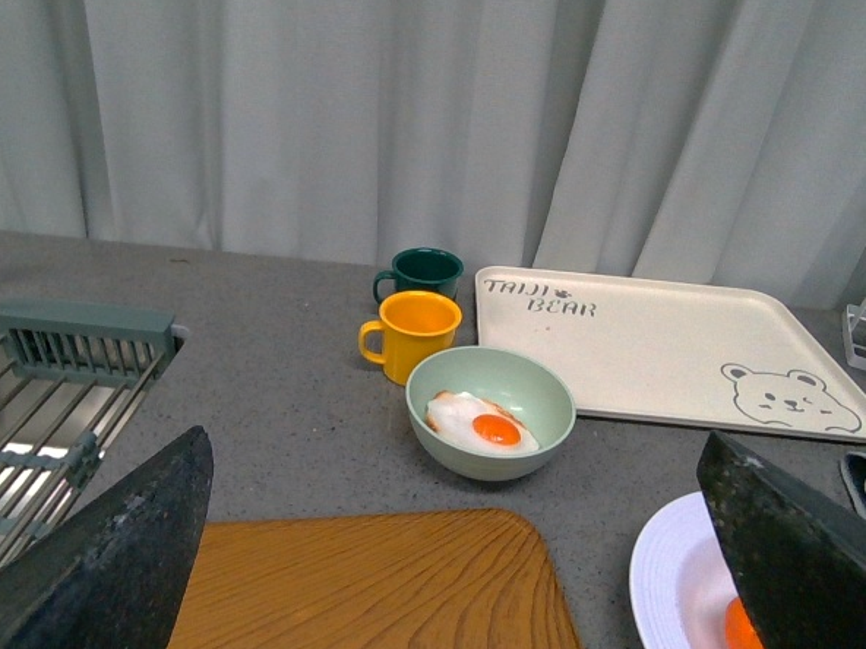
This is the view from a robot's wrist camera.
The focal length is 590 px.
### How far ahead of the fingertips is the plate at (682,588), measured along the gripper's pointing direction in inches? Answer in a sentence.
In the pointing direction, the distance still to close between the jaws and the plate at (682,588) is 6.4 in.

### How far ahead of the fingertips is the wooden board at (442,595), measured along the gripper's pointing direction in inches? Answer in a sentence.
In the pointing direction, the distance still to close between the jaws and the wooden board at (442,595) is 6.3 in.

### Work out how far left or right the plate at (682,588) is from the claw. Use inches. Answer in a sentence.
The arm's lateral step to align the jaws with the plate at (682,588) is 6.8 in right.

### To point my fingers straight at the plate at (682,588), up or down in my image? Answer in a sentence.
In the camera picture, the jaws need to travel toward the plate at (682,588) by going down.

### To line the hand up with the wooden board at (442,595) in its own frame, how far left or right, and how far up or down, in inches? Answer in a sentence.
It's 0.7 in right and 10.1 in down in the gripper's frame.

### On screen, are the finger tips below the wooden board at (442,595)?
No.

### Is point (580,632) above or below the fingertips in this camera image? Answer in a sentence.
In the camera image, point (580,632) is below the fingertips.

